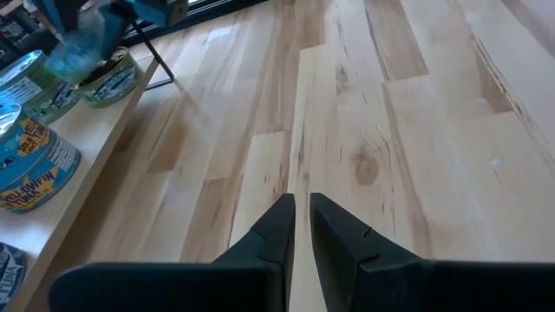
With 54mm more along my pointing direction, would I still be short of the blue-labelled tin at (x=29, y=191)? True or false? True.
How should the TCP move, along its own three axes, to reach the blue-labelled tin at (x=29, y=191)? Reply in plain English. Measured from the fingertips in the gripper frame, the blue-labelled tin at (x=29, y=191) lies 236mm to the left, 58mm down and 128mm forward.
